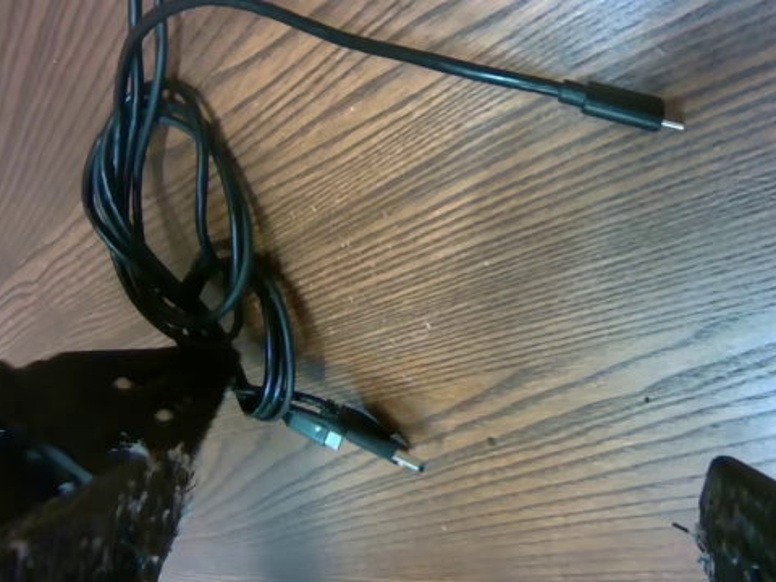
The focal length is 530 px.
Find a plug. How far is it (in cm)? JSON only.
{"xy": [621, 105], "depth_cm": 15.3}
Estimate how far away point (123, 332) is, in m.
0.332
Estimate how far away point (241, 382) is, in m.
0.266
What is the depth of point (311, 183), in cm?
21.9
